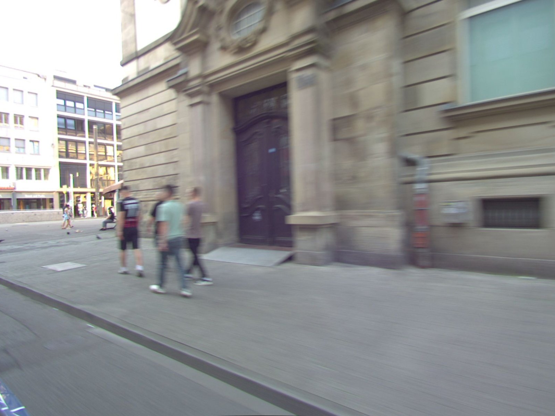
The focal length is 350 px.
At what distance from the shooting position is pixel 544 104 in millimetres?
5553

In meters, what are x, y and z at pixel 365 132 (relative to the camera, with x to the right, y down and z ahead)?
(1.66, -1.40, 6.63)

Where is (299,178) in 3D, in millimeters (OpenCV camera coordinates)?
(453, -600, 7144)

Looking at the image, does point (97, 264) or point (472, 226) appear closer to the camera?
point (472, 226)

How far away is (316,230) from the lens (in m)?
6.71

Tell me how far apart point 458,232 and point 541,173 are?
1.46 m

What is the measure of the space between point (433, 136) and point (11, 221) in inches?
1807

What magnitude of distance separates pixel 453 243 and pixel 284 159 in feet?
13.2

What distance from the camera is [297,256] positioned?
7.30 m

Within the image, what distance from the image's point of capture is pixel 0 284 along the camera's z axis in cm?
740

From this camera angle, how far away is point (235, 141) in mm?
9236

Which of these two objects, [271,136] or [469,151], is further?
[271,136]

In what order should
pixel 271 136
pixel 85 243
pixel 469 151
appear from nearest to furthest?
pixel 469 151
pixel 271 136
pixel 85 243

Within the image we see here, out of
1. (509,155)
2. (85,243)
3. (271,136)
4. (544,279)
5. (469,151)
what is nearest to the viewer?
(544,279)

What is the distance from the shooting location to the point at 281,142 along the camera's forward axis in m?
8.35

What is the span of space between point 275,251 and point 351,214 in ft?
6.29

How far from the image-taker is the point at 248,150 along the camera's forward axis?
908cm

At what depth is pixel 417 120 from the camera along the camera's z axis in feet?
22.0

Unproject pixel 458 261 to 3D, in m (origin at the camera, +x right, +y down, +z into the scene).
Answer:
(3.11, 0.89, 6.08)

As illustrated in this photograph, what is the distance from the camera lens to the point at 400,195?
6.51 metres

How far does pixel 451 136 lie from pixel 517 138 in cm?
95

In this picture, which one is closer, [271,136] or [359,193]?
[359,193]

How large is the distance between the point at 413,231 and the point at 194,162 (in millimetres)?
6105
